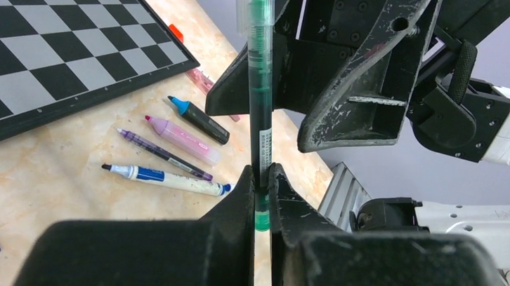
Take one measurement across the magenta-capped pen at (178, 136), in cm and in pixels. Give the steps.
True size ≈ 10.3 cm
Edges: (145, 116), (218, 161)
Apparent size = √((218 − 145)² + (161 − 116)²) = 86 px
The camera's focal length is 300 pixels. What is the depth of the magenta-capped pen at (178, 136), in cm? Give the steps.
Distance = focal length × true size ÷ apparent size = 300 × 10.3 ÷ 86 = 35.9 cm
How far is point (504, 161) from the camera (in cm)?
25.7
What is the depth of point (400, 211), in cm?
35.2
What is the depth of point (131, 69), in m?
0.354
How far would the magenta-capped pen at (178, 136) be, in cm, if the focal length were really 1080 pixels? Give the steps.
Distance = focal length × true size ÷ apparent size = 1080 × 10.3 ÷ 86 = 129.3 cm
